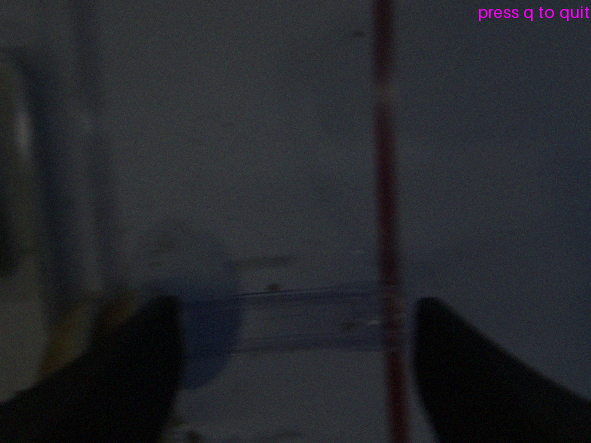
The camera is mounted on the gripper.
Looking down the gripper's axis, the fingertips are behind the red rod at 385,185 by 15 centimetres.
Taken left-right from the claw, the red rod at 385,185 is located 5 centimetres right.
